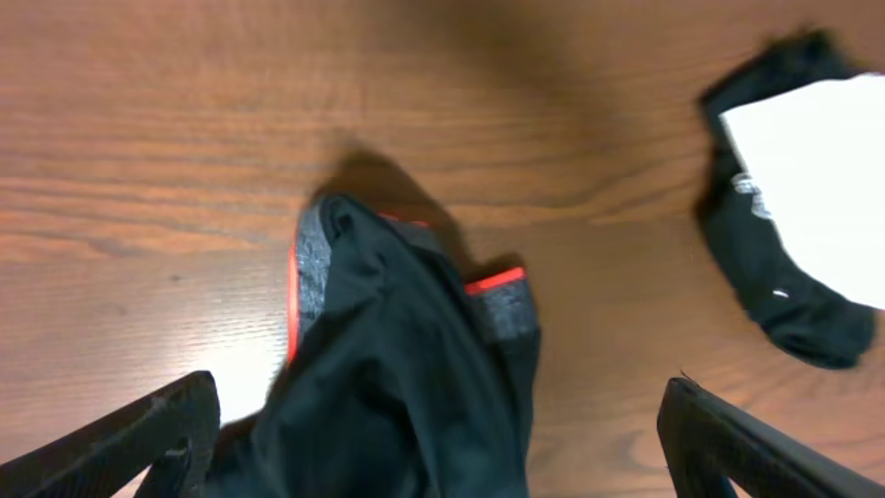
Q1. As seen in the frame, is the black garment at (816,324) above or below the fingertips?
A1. above

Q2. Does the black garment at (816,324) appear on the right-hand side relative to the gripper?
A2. yes

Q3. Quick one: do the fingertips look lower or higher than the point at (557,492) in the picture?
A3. higher

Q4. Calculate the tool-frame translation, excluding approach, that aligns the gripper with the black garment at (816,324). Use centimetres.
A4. 29cm right, 13cm down

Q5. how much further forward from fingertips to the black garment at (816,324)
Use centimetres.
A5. about 22cm

